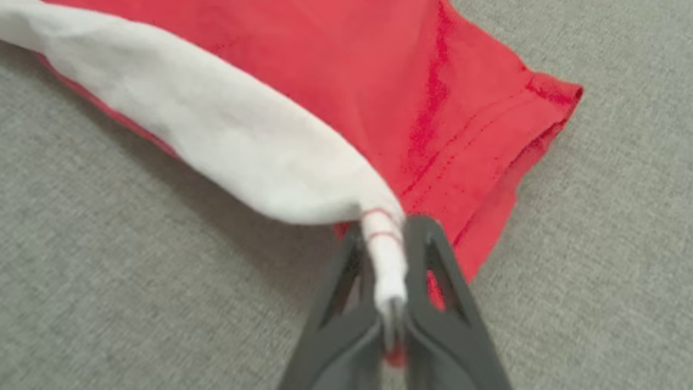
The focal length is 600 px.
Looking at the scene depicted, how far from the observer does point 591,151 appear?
20.5 centimetres

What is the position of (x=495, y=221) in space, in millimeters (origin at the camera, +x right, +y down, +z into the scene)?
(43, 8, 173)

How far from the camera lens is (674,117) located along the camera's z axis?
0.225m

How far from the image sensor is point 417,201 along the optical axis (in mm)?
168

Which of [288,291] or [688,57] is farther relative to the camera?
[688,57]

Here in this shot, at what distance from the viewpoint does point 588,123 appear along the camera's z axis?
21.4 cm

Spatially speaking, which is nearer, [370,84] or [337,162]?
[337,162]

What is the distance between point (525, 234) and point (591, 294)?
0.025 m

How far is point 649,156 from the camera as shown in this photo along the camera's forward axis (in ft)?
0.682

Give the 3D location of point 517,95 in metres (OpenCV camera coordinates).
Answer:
(0.059, -0.034, 0.205)

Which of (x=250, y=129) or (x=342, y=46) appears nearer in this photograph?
(x=250, y=129)

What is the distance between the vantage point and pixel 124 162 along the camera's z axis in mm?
179

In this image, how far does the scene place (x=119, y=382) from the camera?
0.470 feet

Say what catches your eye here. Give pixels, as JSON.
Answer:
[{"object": "white-trimmed hem", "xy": [389, 238]}]

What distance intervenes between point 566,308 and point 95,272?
12.7cm

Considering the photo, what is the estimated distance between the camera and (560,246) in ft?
0.584

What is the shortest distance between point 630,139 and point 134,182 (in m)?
0.168

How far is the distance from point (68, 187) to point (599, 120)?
0.178m
